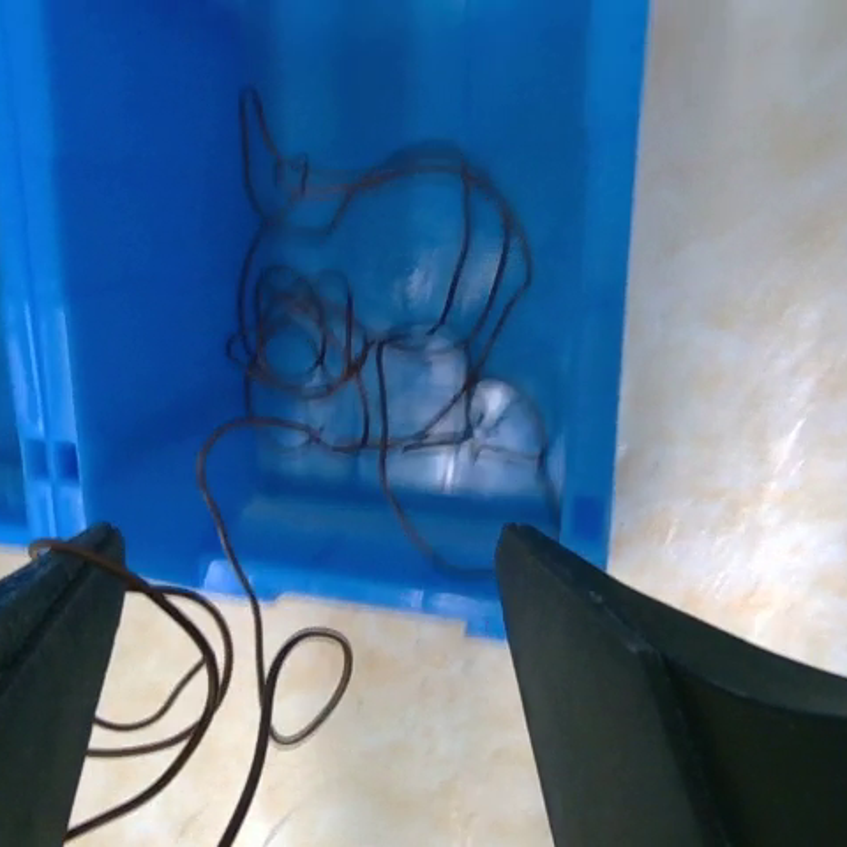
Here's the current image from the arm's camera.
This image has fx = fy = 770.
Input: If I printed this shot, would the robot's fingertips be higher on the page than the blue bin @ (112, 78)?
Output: no
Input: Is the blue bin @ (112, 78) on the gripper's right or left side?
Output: left
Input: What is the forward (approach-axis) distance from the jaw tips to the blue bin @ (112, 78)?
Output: 13.5 centimeters
